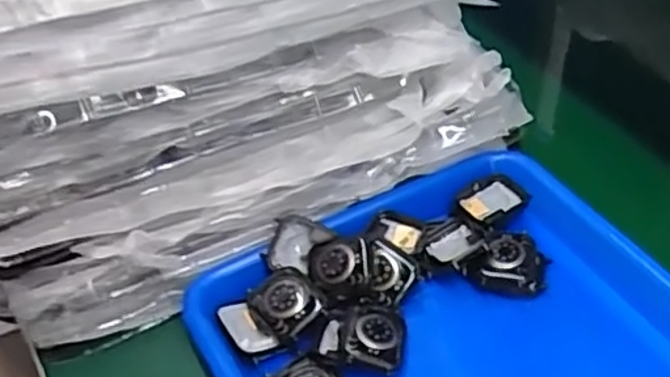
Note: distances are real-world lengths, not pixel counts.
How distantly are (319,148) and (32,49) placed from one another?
156 millimetres

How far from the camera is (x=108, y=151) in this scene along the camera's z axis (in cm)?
44.7

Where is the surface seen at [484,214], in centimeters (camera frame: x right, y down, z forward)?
(10.1, 1.7, 49.9)

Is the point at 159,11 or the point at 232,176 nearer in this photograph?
the point at 159,11

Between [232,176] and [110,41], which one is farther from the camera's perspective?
[232,176]

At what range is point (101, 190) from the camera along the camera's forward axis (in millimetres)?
448

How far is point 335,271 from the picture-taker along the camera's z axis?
0.455 metres

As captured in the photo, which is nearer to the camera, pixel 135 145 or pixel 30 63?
pixel 30 63

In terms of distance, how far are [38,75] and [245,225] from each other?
0.434 feet

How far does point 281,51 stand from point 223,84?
0.037 metres

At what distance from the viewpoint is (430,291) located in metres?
0.470

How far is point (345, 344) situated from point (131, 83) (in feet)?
0.581

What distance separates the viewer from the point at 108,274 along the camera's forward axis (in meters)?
0.448

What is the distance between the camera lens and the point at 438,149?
49.5 cm

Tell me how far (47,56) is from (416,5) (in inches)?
7.96

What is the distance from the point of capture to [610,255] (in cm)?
45.2

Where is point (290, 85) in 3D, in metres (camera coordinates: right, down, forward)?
(-0.023, -0.059, 0.468)

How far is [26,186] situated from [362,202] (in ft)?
0.610

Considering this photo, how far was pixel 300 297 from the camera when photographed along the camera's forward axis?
44.3cm

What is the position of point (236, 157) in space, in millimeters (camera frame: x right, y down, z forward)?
(-55, -17, 465)

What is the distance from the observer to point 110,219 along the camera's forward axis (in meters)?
0.445
